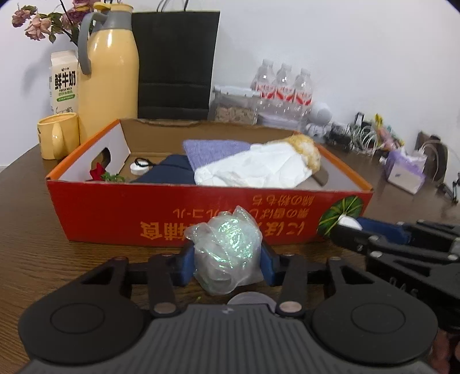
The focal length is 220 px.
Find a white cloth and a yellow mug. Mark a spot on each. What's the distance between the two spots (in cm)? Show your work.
White cloth: at (272, 165), depth ≈ 21.8 cm
Yellow mug: at (58, 130), depth ≈ 28.1 cm
Offset across the image ≈ 35.8 cm
Depth offset = 28.1 - 21.8 = 6.3 cm
Total distance = √(offset across the image² + depth offset²) = √(35.8² + 6.3²) = 36.4 cm
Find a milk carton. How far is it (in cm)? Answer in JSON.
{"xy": [66, 92], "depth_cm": 36.8}
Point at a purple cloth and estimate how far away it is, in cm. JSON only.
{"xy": [201, 152], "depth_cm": 25.0}
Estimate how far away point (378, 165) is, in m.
0.554
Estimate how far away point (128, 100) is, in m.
0.376
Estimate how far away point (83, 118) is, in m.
0.342
